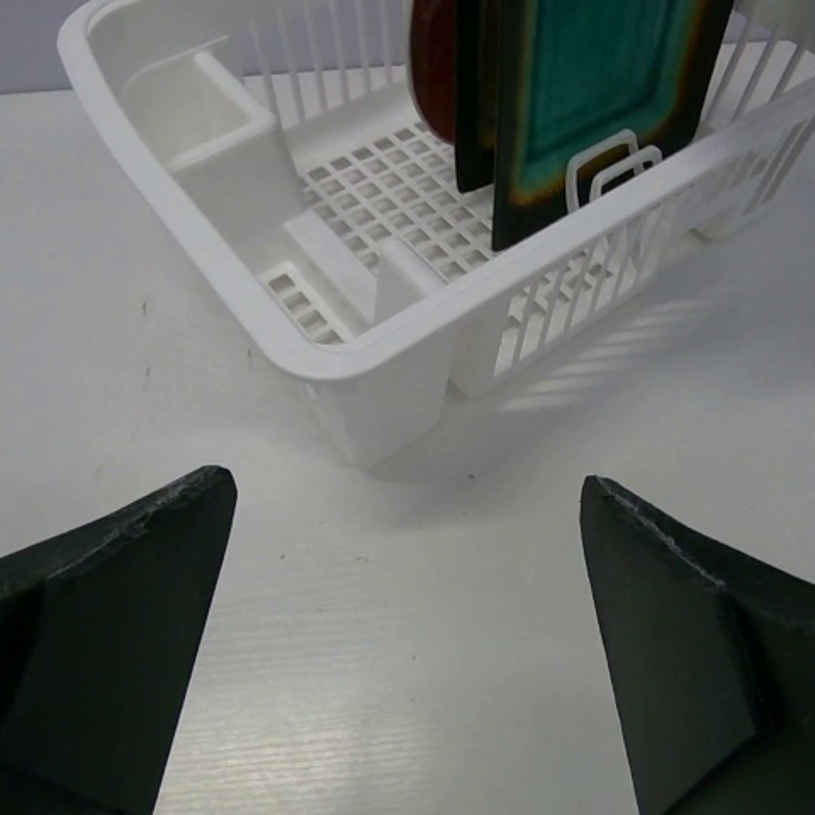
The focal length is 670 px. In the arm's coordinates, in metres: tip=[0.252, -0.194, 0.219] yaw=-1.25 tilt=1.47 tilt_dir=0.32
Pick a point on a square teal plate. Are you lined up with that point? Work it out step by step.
Square teal plate: pixel (608, 87)
Spot straight below the gripper: (399, 685)
Error right in the image ≈ 0.125 m
Error up in the image ≈ 0.347 m
Image right, in the arm's axes = (cos(yaw), sin(yaw)) = (cos(-1.25), sin(-1.25)) = (0.315, -0.949)
Image up, in the arm's axes = (-sin(yaw), cos(yaw)) = (0.949, 0.315)
Move = error right · image right + error up · image up = 0.125 · (0.315, -0.949) + 0.347 · (0.949, 0.315) = (0.369, -0.009) m
New position = tip + move = (0.252, -0.194) + (0.369, -0.009) = (0.621, -0.203) m
Length of the move = √(0.369² + (-0.009)²) = 0.369 m
Lined up (within 0.02 m)? 0.369 ≥ 0.02, so no
